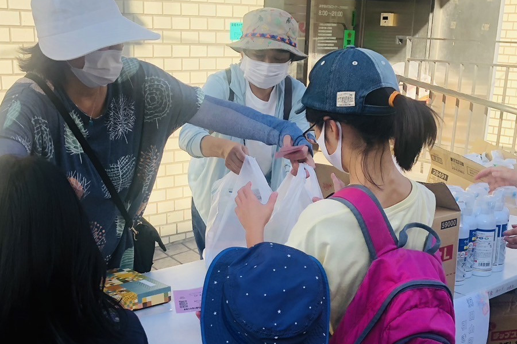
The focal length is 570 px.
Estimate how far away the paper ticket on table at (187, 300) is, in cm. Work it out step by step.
Edge pixels: (172, 299), (201, 299)
Physical size ≈ 9.6 cm
Size in pixels = 201 - 172 = 29 px
Depth = focal length * physical size / size in pixels = 570 * 9.6 / 29 = 188.7 cm
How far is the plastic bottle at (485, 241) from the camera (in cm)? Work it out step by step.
Edge pixels: (487, 196), (482, 276)
Physical size ≈ 32.4 cm
Size in pixels = sqrt((487 - 482)^2 + (276 - 196)^2) = 80 px
Depth = focal length * physical size / size in pixels = 570 * 32.4 / 80 = 230.8 cm
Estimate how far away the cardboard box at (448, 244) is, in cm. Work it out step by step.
Edge pixels: (431, 182), (454, 292)
Physical size ≈ 40.0 cm
Size in pixels = sqrt((454 - 431)^2 + (292 - 182)^2) = 112 px
Depth = focal length * physical size / size in pixels = 570 * 40.0 / 112 = 203.6 cm
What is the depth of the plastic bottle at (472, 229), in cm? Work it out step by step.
Edge pixels: (469, 193), (469, 277)
Physical size ≈ 34.2 cm
Size in pixels = 277 - 193 = 84 px
Depth = focal length * physical size / size in pixels = 570 * 34.2 / 84 = 232.1 cm
